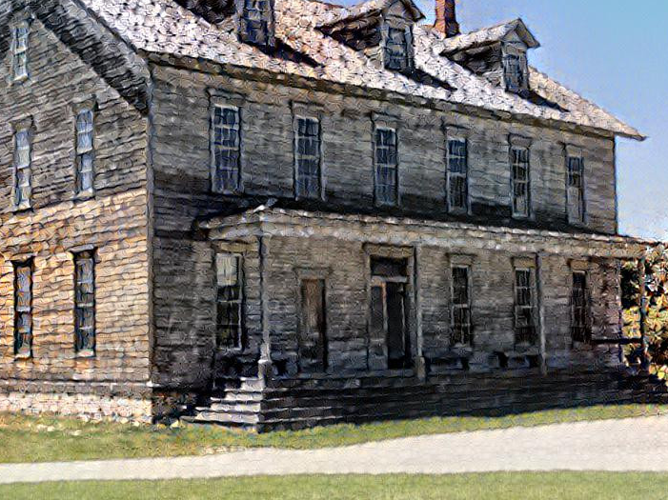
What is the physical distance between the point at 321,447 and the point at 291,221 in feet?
16.2

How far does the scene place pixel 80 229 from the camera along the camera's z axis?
80.3 ft

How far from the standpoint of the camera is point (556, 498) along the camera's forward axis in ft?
39.1

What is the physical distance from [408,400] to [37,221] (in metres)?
8.85

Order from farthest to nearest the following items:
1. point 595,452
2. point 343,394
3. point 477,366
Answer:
1. point 477,366
2. point 343,394
3. point 595,452

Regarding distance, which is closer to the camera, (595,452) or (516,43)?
(595,452)

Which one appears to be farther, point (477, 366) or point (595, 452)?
point (477, 366)

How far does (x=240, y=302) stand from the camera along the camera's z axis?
939 inches

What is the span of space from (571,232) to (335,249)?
25.2ft

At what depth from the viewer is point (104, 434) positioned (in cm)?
2076

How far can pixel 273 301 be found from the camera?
2389 cm

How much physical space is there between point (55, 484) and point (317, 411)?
8.50 meters

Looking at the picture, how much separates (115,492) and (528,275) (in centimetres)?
1817

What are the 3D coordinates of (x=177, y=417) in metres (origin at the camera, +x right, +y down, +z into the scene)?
(-2.92, 3.13, 22.45)

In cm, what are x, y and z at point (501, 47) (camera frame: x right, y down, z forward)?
(422, -511, 3025)

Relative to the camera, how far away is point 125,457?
684 inches

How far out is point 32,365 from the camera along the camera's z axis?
25457 millimetres

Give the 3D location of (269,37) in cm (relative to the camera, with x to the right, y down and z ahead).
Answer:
(-137, -451, 2546)

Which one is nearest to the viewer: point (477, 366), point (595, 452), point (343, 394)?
point (595, 452)

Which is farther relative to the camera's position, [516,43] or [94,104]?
[516,43]

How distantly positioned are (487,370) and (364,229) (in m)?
5.27

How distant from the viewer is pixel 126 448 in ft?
61.4

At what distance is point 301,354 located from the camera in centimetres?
2439
